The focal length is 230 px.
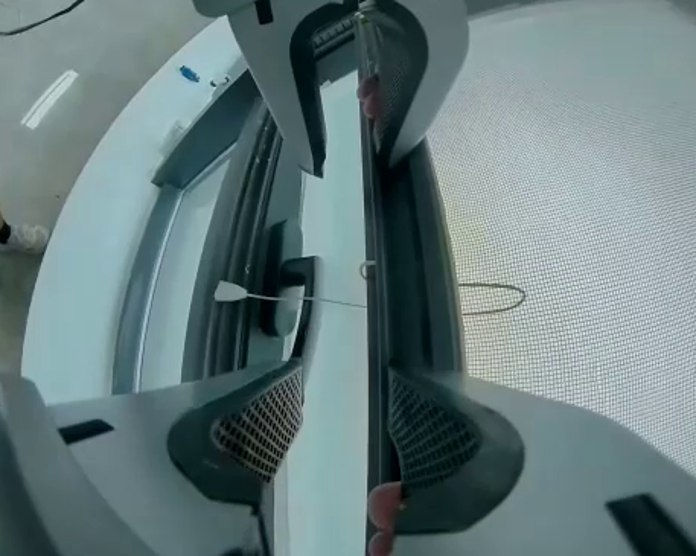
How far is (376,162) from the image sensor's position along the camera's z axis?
0.135 meters

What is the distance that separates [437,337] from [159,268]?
2.821 ft

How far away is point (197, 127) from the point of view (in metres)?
0.454

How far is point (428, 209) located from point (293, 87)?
0.093 m

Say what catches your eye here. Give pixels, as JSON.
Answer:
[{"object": "bar", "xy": [340, 316]}, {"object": "dark window handle", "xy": [287, 279]}]

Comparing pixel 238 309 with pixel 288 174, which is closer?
pixel 238 309

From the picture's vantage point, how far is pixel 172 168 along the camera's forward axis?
58.4cm

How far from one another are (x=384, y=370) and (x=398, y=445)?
3.7cm

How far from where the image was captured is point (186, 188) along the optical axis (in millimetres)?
682

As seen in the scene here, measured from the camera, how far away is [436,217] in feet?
0.383

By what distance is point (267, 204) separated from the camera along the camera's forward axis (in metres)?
0.236

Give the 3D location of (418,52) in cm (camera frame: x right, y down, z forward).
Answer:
(3.3, -10.2, 7.3)

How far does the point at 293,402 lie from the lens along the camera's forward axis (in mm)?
103

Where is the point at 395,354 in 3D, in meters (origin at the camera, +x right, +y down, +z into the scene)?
(0.024, 0.039, 0.115)

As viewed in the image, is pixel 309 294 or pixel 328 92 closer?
pixel 309 294

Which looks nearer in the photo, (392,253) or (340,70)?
(392,253)

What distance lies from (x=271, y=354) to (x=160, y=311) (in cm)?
62.7

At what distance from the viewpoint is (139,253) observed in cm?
59.6
